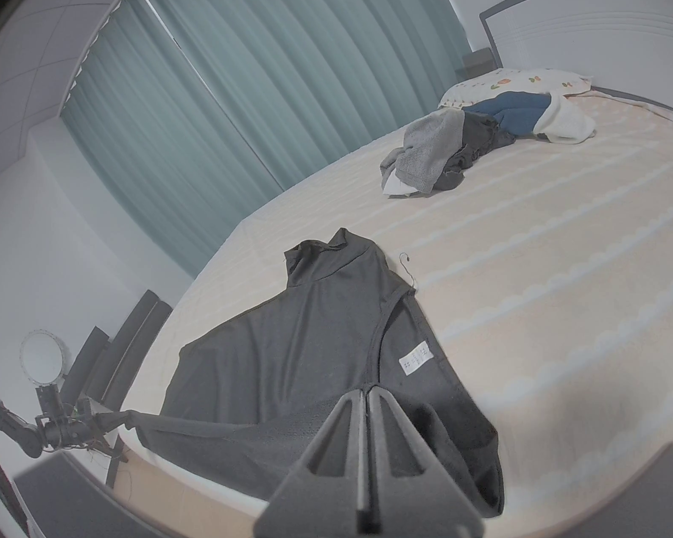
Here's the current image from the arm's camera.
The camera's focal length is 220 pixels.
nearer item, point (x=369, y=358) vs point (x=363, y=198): Point (x=369, y=358)
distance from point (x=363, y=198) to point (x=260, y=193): 1.513 m
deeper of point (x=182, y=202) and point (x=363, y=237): Point (x=182, y=202)
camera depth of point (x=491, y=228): 0.249 m
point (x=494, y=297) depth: 0.186 m
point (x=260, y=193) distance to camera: 1.796 m
